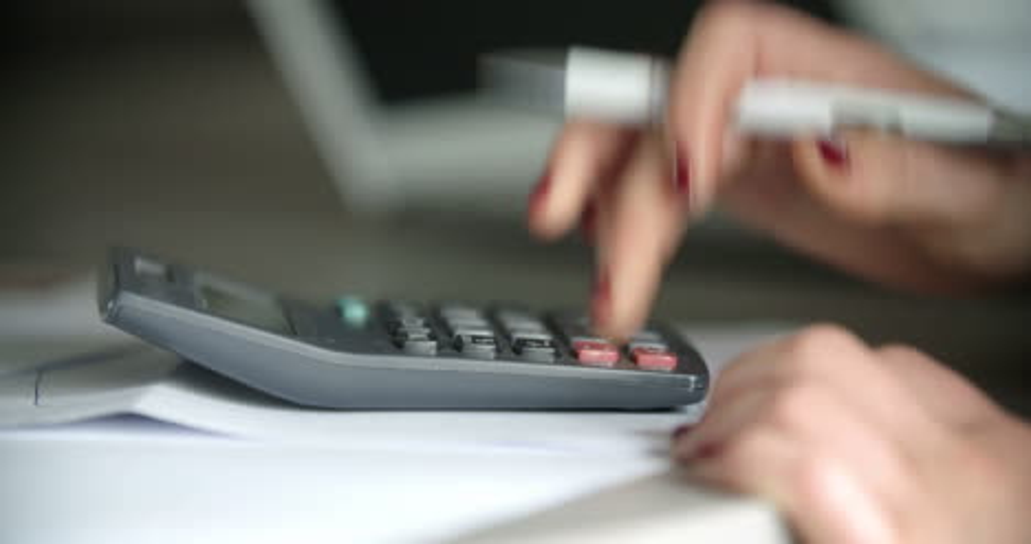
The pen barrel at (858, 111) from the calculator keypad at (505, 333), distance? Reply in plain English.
It comes to 100 mm.
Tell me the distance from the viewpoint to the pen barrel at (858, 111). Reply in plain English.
Somewhere near 496 mm.
